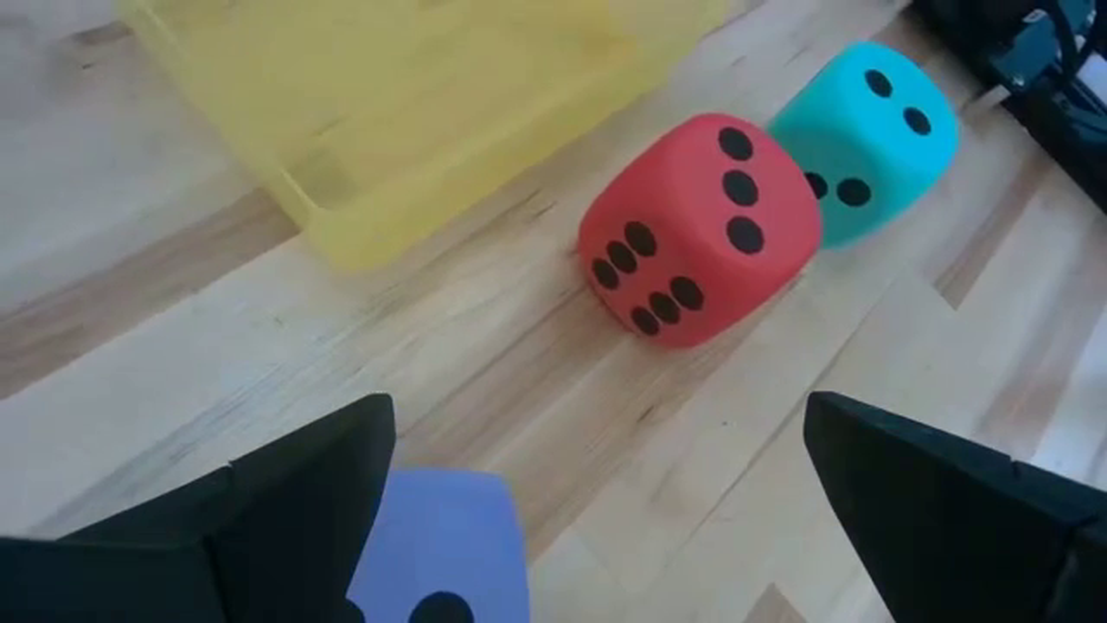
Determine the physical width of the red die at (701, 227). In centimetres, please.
~10.2 cm.
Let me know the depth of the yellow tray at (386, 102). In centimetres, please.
~28.2 cm.
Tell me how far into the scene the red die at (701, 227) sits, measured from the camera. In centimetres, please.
~21.5 cm.
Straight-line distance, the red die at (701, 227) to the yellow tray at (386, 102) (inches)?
~6.8 in.
